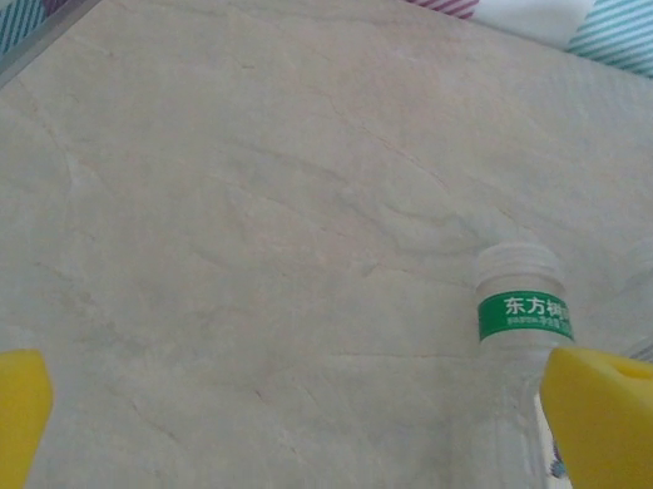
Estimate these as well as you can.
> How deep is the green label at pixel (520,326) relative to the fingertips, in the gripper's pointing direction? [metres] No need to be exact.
roughly 0.10 m
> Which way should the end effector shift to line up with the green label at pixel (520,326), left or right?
right
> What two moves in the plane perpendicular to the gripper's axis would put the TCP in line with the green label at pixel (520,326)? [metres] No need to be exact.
right 0.10 m / down 0.07 m
